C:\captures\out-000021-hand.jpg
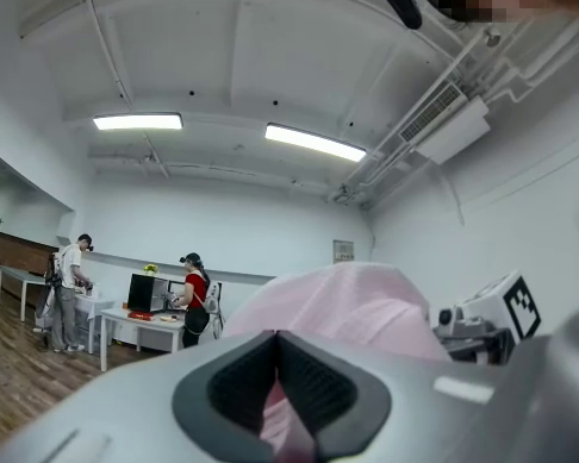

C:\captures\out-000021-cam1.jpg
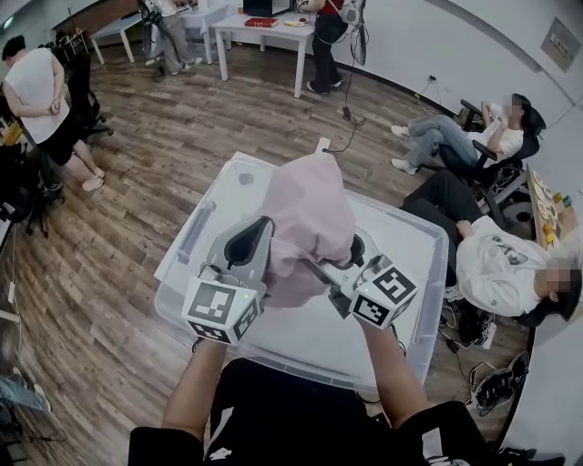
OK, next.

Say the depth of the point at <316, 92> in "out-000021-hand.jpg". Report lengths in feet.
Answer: Approx. 5.8 feet.
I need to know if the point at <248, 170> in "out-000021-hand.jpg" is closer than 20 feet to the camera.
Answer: Yes.
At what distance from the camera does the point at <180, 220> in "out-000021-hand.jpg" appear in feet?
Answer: Approx. 8.0 feet.
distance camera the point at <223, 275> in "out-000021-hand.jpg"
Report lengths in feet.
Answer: Approx. 8.0 feet.
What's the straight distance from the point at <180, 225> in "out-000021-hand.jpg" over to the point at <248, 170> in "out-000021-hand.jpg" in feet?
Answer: Approx. 4.3 feet.
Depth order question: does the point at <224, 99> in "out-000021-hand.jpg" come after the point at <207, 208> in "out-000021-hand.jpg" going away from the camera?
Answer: No.
